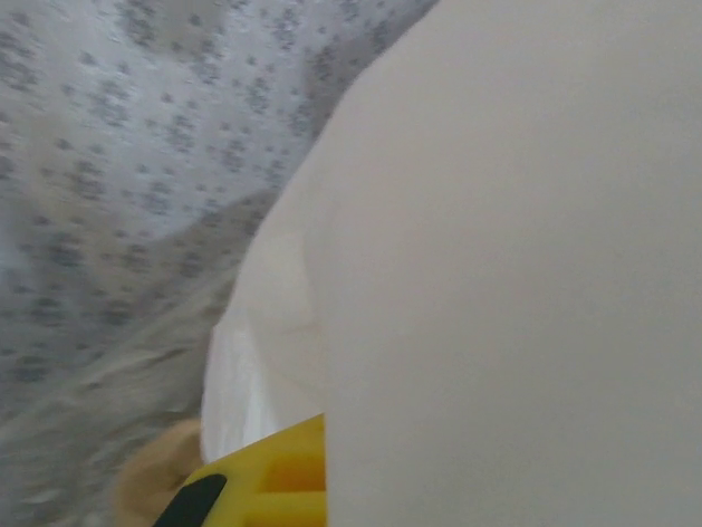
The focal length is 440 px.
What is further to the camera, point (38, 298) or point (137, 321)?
point (137, 321)

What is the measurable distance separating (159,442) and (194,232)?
31.8cm

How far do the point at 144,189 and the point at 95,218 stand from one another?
0.063 metres

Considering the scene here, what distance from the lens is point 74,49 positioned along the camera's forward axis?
400 mm

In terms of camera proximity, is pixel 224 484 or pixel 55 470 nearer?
pixel 224 484

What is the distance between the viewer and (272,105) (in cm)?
59.7

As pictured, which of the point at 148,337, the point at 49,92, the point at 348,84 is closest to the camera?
the point at 49,92

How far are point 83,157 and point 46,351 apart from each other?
0.853 feet

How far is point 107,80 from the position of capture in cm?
43.4

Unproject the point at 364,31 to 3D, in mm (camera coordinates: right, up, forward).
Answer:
(20, 341, 641)

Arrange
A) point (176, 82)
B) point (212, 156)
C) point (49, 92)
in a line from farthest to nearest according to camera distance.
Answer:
point (212, 156) > point (176, 82) > point (49, 92)

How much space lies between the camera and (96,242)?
1.708 ft

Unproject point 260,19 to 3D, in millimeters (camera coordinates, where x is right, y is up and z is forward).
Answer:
(-106, 287, 514)

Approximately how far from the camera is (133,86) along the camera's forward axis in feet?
1.489

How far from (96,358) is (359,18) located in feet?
1.975

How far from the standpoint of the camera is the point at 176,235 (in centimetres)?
60.0

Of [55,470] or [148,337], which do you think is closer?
[55,470]

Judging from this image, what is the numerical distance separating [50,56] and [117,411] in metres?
0.401

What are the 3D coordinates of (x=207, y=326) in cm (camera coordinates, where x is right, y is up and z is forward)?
(-20.3, -8.9, 62.0)

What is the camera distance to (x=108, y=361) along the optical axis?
23.29 inches

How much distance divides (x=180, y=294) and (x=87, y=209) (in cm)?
20.5

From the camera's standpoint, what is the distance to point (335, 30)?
60.2 cm

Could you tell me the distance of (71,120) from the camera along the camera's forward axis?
430 millimetres
